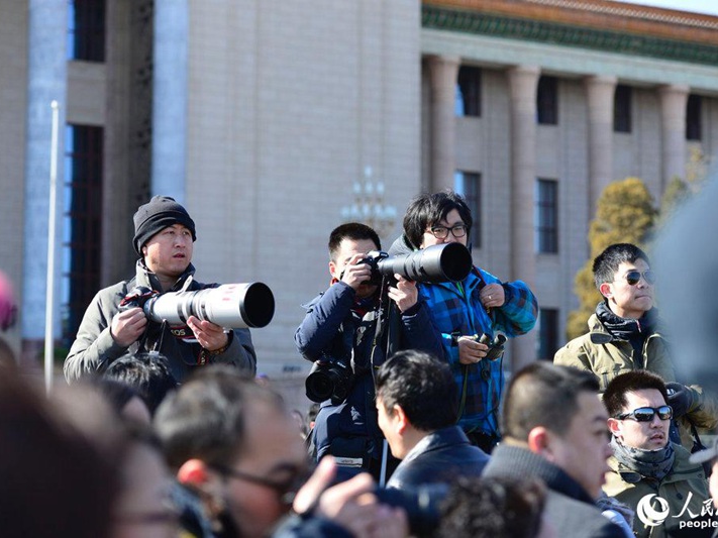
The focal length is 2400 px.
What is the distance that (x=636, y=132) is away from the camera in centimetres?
6890

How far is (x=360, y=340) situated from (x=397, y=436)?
91.5 inches

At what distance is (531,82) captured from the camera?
212 ft

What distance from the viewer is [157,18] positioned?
53.2 m

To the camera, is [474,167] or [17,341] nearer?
[17,341]

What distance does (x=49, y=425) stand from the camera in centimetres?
316

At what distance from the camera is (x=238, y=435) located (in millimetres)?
4985

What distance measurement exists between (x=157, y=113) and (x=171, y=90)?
0.63 metres

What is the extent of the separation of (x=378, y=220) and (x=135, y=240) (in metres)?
39.9

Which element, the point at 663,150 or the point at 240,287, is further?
the point at 663,150

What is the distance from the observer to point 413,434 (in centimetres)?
834

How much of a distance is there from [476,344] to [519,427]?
3896 millimetres

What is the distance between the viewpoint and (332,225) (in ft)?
184

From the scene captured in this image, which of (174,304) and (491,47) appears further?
(491,47)

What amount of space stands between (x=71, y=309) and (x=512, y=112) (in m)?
15.6

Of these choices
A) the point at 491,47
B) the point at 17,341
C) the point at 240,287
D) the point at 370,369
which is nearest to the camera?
the point at 240,287

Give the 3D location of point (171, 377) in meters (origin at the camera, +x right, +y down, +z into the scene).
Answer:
(-0.67, 0.38, 8.54)

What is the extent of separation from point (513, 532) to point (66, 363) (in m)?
6.20

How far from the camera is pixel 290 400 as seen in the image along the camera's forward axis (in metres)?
49.9

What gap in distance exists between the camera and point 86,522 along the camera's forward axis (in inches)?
121

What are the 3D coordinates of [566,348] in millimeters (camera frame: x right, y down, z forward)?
(1101, 424, 12782)

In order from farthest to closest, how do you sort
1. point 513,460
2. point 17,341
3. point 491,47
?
point 491,47
point 17,341
point 513,460

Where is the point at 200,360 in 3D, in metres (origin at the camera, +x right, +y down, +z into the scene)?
(-0.69, 0.40, 10.41)
